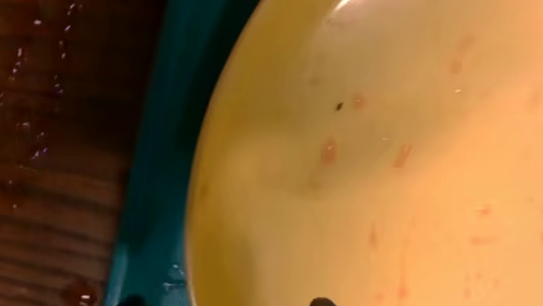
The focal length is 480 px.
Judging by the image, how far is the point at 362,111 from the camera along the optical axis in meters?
0.117

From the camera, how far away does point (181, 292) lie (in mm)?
129

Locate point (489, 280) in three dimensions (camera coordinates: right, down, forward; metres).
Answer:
(0.060, 0.035, 0.138)

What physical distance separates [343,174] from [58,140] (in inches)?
2.81

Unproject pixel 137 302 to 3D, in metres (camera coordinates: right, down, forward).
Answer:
(-0.025, 0.028, 0.087)

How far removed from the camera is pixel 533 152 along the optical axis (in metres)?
0.127

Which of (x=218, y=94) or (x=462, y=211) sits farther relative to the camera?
(x=462, y=211)

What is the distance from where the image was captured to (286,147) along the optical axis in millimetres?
117

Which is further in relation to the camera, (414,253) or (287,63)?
(414,253)

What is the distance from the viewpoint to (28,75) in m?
0.108

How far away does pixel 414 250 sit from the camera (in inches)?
5.17

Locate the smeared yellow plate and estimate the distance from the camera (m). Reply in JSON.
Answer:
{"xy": [462, 106], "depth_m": 0.120}

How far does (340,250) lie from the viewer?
5.05 inches

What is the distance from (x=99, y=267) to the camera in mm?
126

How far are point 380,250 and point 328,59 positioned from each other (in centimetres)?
5.3

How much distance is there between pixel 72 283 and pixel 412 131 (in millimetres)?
98
